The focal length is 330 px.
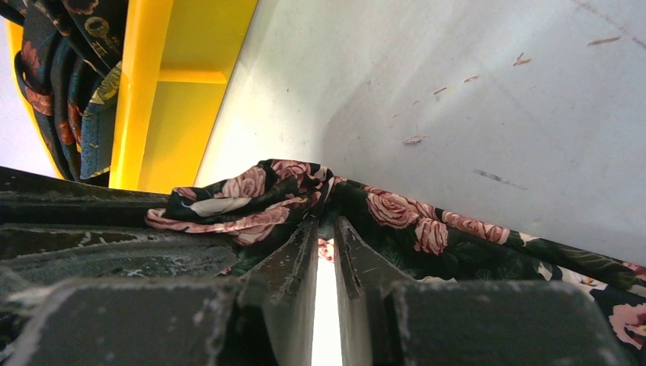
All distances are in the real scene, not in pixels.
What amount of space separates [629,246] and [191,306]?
11.6cm

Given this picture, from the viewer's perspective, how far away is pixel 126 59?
138 mm

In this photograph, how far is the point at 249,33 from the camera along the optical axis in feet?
0.582

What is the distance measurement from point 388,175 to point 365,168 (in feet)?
0.038

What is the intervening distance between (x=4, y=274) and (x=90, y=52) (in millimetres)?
123

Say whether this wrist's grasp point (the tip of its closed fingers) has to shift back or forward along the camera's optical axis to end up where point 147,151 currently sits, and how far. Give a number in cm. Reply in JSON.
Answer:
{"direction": "forward", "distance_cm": 3.5}

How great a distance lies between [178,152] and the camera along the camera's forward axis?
0.685 ft

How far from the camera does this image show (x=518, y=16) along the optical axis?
0.322 feet

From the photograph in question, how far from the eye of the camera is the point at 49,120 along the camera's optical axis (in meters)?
0.208

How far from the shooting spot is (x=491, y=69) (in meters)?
0.106

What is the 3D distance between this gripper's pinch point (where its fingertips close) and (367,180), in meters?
0.027

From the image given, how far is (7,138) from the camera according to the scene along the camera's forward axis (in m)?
0.461

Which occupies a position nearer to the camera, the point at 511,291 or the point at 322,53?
the point at 511,291

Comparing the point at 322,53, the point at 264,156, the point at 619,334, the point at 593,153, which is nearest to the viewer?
the point at 619,334

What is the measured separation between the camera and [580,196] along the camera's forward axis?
0.097m

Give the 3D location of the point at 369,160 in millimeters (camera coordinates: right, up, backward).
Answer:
(19, 10, -144)

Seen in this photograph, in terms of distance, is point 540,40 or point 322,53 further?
point 322,53

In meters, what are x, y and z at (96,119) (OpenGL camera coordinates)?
(-0.106, 0.030, -0.150)

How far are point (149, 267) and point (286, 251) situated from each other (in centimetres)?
3.9

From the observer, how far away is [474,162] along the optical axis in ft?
0.379

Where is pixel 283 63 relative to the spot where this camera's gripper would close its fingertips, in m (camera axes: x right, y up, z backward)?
(-0.021, 0.078, -0.016)

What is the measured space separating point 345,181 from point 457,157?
49 mm

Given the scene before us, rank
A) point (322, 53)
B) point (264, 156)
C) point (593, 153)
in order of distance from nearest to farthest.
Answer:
1. point (593, 153)
2. point (322, 53)
3. point (264, 156)

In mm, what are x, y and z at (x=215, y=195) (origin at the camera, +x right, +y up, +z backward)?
(-37, -4, -110)

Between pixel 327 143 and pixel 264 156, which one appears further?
pixel 264 156

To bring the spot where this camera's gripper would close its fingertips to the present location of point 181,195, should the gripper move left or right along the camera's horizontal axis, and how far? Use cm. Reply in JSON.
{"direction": "left", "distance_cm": 4.5}
